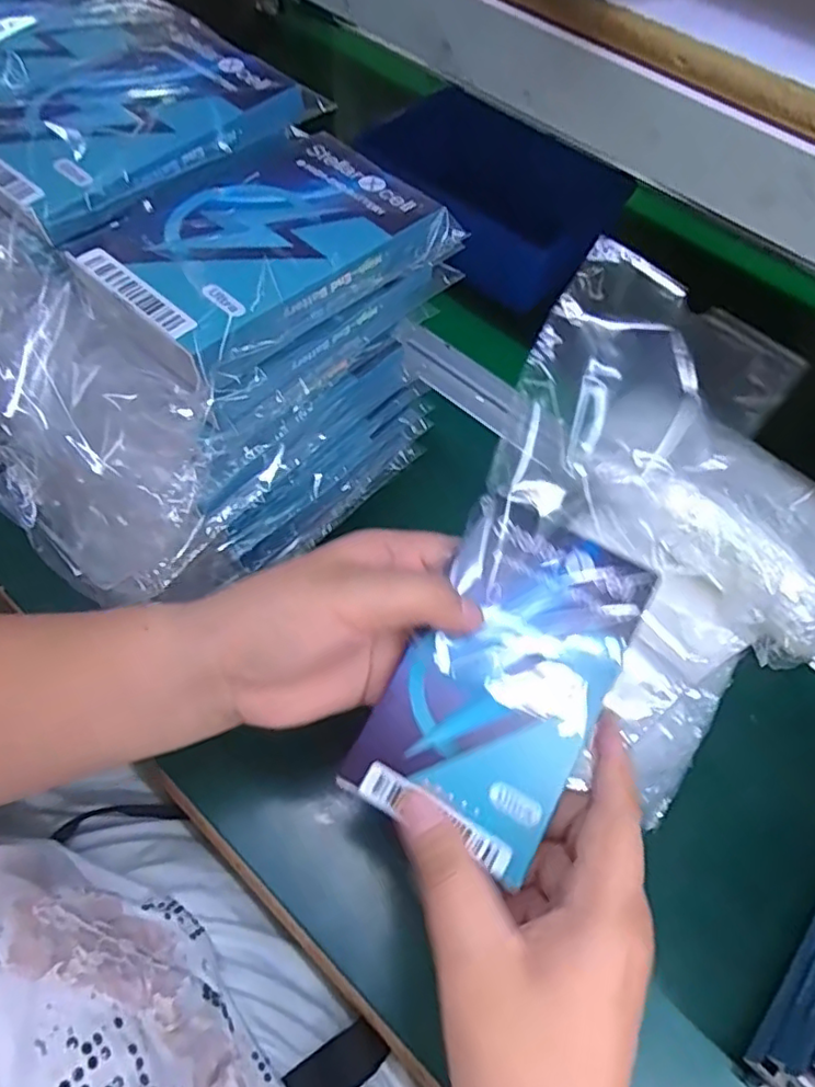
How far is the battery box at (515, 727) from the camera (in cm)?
25.7
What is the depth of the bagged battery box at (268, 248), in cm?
26.6
